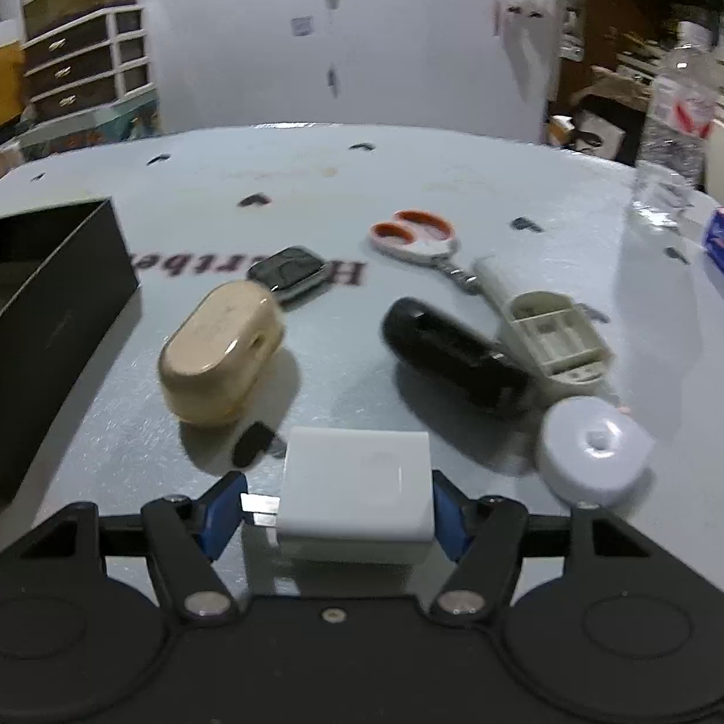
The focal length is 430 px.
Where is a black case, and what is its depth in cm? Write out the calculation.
Position in the image: (452, 354)
Opposite edges: (386, 314), (521, 396)
Apparent size = √((521 − 386)² + (396 − 314)²) = 158 px
Physical size ≈ 6.8 cm
Distance from the camera = focal length × physical size / apparent size = 430 × 6.8 / 158 = 18.5 cm
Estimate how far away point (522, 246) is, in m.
0.298
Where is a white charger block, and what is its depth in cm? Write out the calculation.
Position in the image: (358, 483)
Opposite edges: (278, 493), (433, 499)
Apparent size = √((433 − 278)² + (499 − 493)²) = 155 px
Physical size ≈ 4.5 cm
Distance from the camera = focal length × physical size / apparent size = 430 × 4.5 / 155 = 12.5 cm
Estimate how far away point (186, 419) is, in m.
0.182
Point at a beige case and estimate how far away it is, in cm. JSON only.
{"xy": [221, 352], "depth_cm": 17.5}
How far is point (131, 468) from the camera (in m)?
0.181
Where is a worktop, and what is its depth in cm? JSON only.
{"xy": [445, 160], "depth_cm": 41.9}
